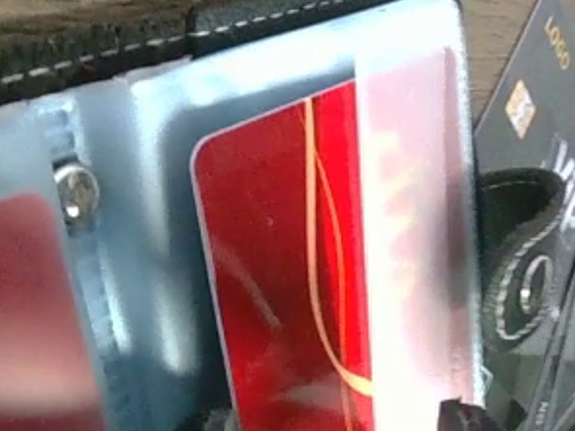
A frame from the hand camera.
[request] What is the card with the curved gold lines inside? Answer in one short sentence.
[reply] It is inside a clear plastic sleeve.
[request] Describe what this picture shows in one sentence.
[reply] A close-up of an open card holder with dark stitched edging and clear plastic sleeves holding red cards, with a dark printed item beside it on a brown surface.
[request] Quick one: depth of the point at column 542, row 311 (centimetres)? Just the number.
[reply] 12.9
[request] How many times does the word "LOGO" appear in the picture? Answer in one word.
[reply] One
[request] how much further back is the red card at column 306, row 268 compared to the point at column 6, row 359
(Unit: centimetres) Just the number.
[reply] 2.6
